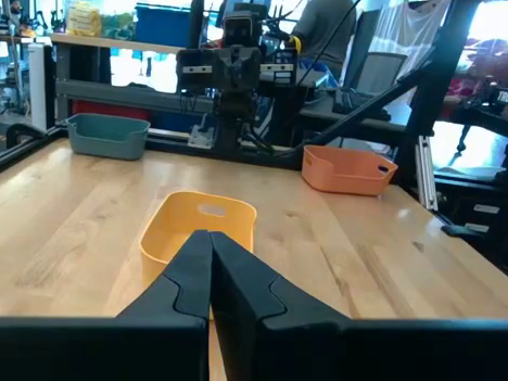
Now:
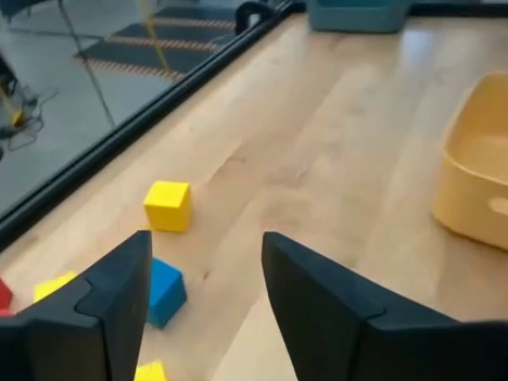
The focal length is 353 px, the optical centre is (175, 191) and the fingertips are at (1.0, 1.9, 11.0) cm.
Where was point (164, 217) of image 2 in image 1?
out of view
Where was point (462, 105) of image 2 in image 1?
[156, 212]
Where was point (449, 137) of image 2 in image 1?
[144, 235]
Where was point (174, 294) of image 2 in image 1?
out of view
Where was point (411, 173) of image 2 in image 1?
[134, 265]
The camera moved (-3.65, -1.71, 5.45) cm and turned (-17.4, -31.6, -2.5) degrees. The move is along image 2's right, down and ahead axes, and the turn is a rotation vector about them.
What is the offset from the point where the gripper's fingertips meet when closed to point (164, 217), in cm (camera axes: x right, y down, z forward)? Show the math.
Match in image 1: out of view, so can't triangulate
Depth by eye ≈ 28.1 cm
Right of the camera = (x - centre x) * depth / focal length = (164 - 175) * 28.1 / 353 = -0.9 cm
Down from the camera = (y - centre y) * depth / focal length = (217 - 191) * 28.1 / 353 = 2.1 cm
Offset = (right, down, depth) - fingertips = (-0.9, 2.1, 28.1) - (1.0, 1.9, 11.0) = (-1.9, 0.2, 17.1) cm
Between the fingers? no
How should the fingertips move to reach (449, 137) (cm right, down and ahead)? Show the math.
Match in image 1: (144, 235)
Lens distortion: small
Corrected for the turn = (144, 235) rotated by (17.4, 31.6, 2.5) degrees = (354, 126)
Shift in x = 354 - 449 = -95 px
Pixels from centre = 354 - 175 = 179 px
Depth = (focal length * move right - pixels from centre * move ahead) / shift = (353 * (-3.65) - 179 * 5.45) / (-95) = (-1288.45 - 975.55) / (-95) = -2264 / (-95) = 23.8 cm
Right of the camera ≈ 18.8 cm
Down from the camera ≈ -3.7 cm
Offset = (right, down, depth) - fingertips = (18.8, -3.7, 23.8) - (1.0, 1.9, 11.0) = (17.8, -5.6, 12.8) cm
Between the fingers? no
